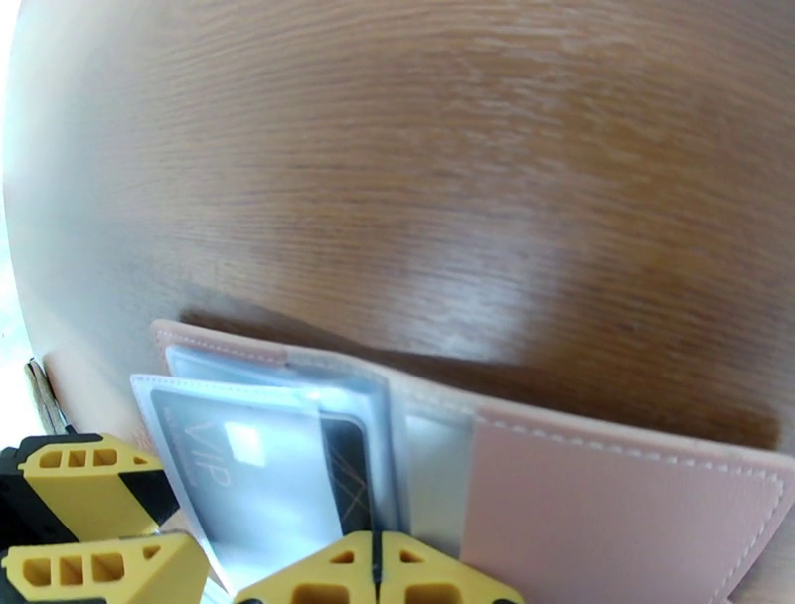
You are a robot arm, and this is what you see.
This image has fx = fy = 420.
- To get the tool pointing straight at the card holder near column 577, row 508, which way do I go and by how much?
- Right 0.028 m, up 0.033 m
